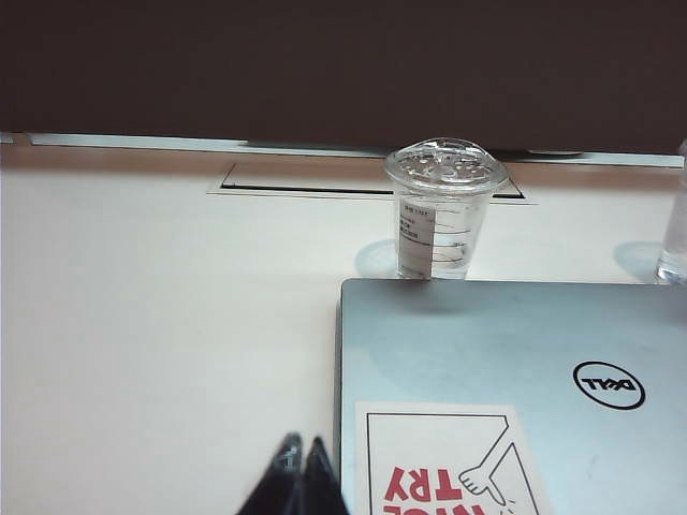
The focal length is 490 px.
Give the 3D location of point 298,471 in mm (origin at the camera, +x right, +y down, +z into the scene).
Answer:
(-28, 112, 256)

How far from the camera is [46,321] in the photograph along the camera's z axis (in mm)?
360

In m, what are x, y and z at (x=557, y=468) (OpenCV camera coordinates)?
(0.102, 0.105, 0.245)

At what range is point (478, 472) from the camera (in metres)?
0.241

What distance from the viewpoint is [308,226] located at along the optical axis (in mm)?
511

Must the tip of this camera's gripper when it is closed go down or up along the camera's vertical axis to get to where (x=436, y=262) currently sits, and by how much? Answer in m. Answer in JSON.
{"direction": "up", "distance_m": 0.035}

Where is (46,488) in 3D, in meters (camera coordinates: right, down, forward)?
(-0.154, 0.116, 0.245)

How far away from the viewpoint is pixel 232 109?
0.686m

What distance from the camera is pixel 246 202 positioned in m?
0.562

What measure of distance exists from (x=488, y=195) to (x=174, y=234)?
0.305 m

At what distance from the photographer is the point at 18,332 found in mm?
348

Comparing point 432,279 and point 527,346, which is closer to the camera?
point 527,346

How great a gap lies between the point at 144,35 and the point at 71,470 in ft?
1.847

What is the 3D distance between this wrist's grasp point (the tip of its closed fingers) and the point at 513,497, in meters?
0.176

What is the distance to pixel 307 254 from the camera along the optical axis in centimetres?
46.1

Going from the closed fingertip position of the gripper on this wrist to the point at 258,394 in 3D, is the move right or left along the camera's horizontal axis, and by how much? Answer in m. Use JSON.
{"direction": "left", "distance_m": 0.050}

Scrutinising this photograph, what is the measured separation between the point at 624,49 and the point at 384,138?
0.330 meters

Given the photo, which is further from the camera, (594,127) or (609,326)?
(594,127)

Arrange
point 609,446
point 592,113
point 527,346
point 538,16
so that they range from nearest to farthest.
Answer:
point 609,446 < point 527,346 < point 538,16 < point 592,113

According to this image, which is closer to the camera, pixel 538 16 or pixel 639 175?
pixel 538 16

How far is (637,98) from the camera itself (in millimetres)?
672

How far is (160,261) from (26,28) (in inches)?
17.04

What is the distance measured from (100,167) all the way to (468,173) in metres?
0.506

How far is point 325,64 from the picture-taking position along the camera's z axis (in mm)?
651

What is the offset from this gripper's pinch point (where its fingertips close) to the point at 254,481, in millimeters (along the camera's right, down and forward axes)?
(-41, 77, 158)

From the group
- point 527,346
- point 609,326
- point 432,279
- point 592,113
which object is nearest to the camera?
point 527,346

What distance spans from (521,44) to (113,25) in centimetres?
52.5
